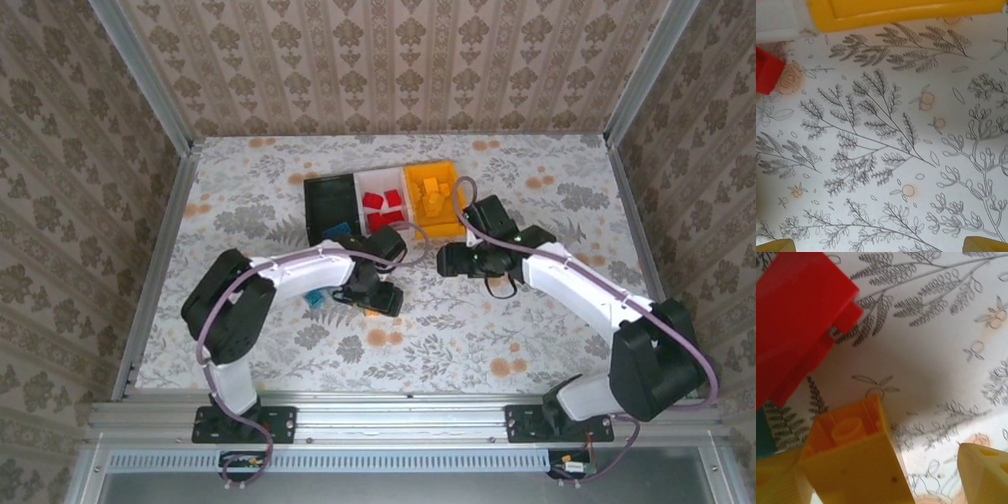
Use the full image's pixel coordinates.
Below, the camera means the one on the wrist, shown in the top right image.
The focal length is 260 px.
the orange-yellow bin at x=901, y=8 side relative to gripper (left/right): right
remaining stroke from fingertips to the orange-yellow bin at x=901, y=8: 109 millimetres
